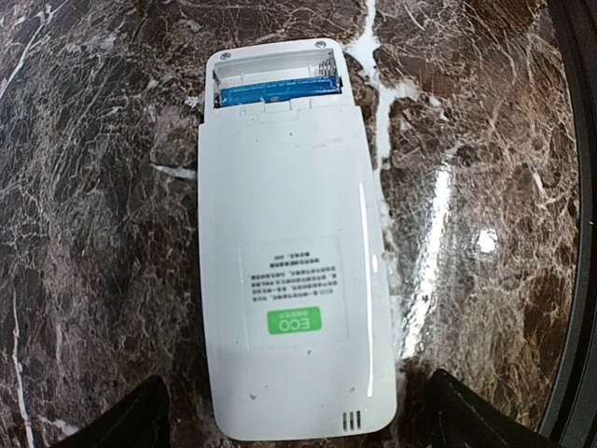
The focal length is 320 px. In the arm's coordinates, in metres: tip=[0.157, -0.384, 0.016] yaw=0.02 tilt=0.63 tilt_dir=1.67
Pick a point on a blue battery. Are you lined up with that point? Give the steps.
Blue battery: at (276, 91)
Spot straight below the gripper: (298, 394)
Gap right in the image ≈ -0.005 m
Gap up in the image ≈ 0.101 m
Image right, in the arm's axes = (cos(yaw), sin(yaw)) = (cos(0.02), sin(0.02)) = (1.000, 0.020)
Image up, in the arm's axes = (-sin(yaw), cos(yaw)) = (-0.020, 1.000)
Move = gap right × image right + gap up × image up = -0.005 × (1.000, 0.020) + 0.101 × (-0.020, 1.000) = (-0.007, 0.101) m
New position = tip + move = (0.157, -0.384) + (-0.007, 0.101) = (0.150, -0.283) m
Distance to move = √((-0.007)² + 0.101²) = 0.101 m
Lined up (within 0.02 m)? 0.101 ≥ 0.02, so no
